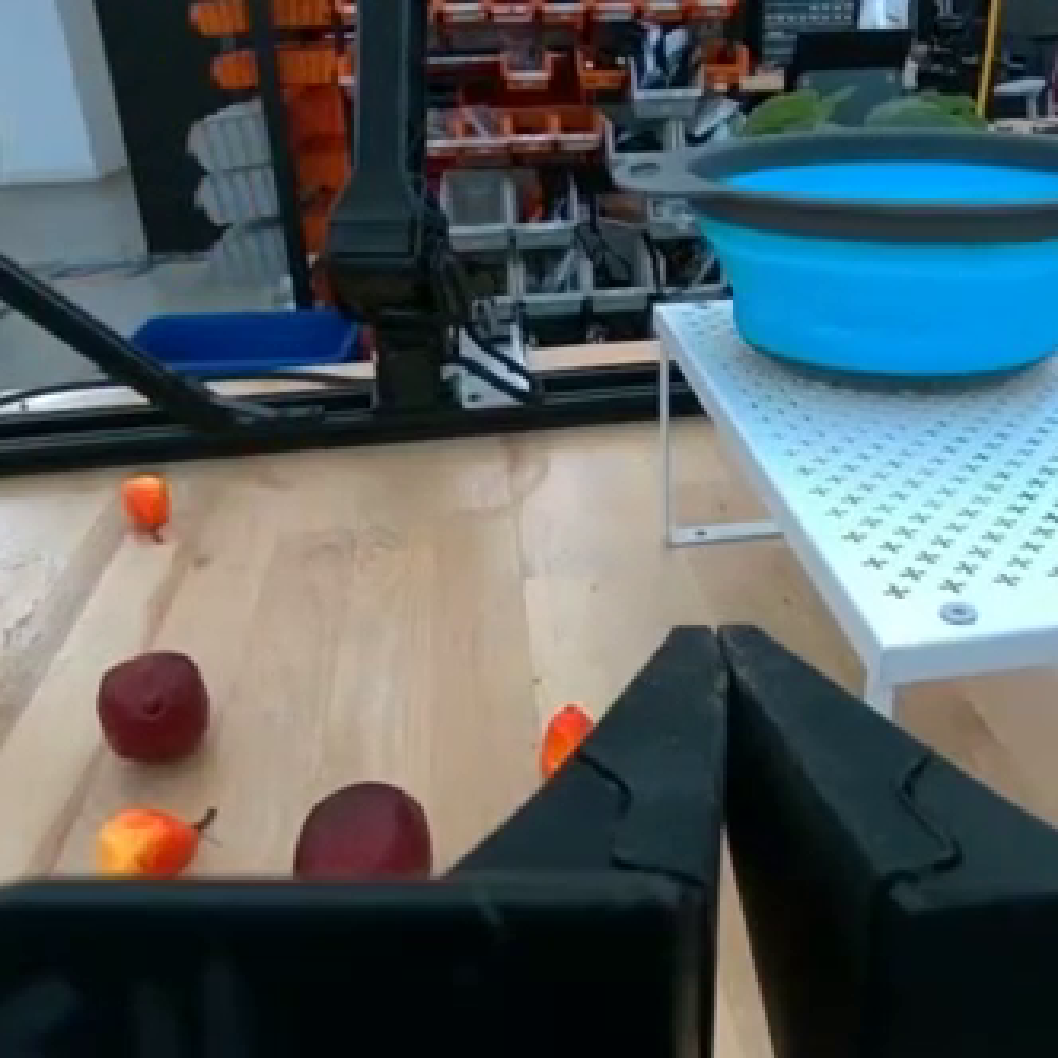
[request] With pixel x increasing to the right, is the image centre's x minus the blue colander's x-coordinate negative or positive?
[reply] Negative.
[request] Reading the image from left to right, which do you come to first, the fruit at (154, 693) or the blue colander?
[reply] The fruit.
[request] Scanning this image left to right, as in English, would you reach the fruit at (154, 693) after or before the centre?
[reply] Before.
